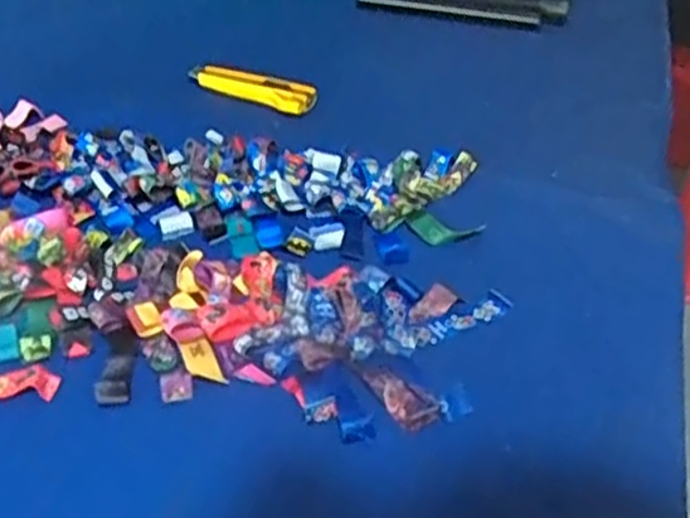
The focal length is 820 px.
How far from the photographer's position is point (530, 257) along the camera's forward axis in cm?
63.0

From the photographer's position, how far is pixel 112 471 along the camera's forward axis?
1.644ft

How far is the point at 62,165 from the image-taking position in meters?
0.723

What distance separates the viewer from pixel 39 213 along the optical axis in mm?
661

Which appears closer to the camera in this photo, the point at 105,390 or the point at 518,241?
the point at 105,390

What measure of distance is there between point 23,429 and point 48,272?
0.417 feet

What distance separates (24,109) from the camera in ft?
2.613

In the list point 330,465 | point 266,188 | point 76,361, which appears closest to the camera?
point 330,465

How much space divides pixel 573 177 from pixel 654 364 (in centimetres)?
20.9

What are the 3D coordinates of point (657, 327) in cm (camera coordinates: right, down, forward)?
(21.8, 4.7, 57.1)

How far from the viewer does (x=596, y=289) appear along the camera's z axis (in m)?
0.603

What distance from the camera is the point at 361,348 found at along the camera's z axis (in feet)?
1.744

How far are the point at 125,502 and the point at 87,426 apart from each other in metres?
0.057

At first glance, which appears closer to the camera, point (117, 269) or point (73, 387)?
point (73, 387)

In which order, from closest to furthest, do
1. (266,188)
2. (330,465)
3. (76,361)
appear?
(330,465) < (76,361) < (266,188)

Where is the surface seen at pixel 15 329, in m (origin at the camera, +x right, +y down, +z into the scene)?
(-0.226, 0.048, 0.566)

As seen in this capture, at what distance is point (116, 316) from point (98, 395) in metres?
0.060

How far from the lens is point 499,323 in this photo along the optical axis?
1.913 ft

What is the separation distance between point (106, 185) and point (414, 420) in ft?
1.117

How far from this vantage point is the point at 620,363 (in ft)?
1.790

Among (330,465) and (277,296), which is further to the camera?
(277,296)

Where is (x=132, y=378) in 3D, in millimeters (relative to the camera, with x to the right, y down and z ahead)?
(-139, 78, 538)

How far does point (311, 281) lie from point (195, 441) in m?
0.146
